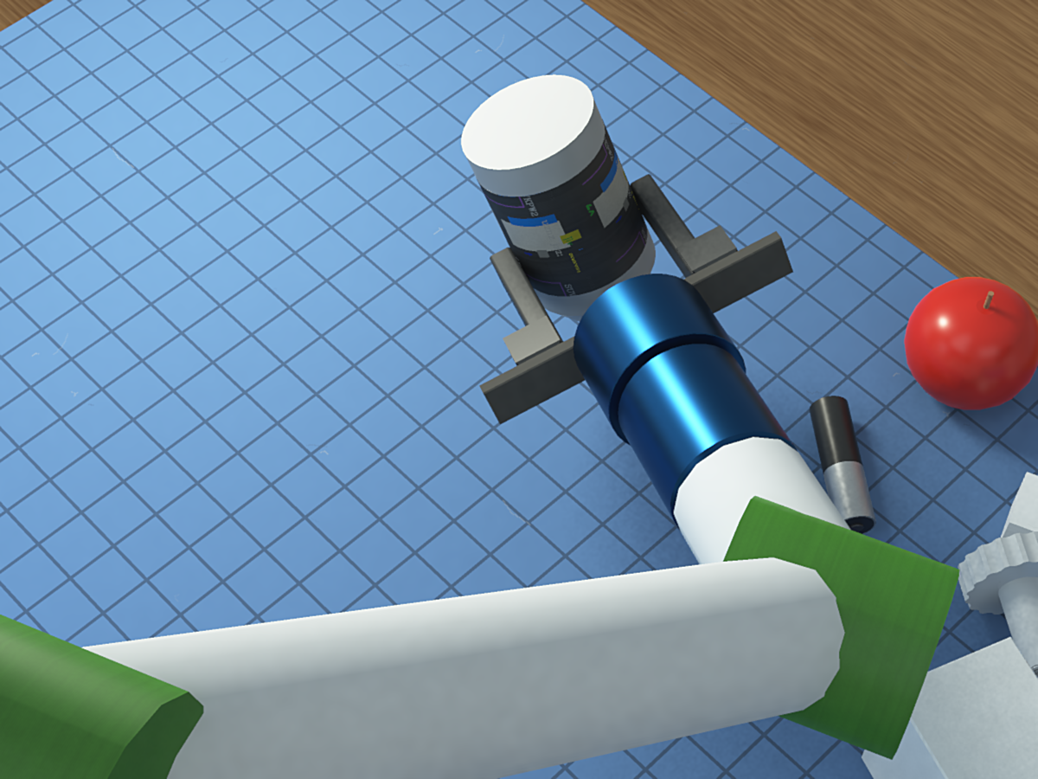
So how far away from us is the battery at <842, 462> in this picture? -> Approximately 86.3 centimeters.
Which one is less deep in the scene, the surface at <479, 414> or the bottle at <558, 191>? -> The bottle at <558, 191>.
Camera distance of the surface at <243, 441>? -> Approximately 88.5 centimeters.
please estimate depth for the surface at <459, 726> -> Approximately 49.5 centimeters.
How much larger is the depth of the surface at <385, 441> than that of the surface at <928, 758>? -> Approximately 15.3 centimeters.
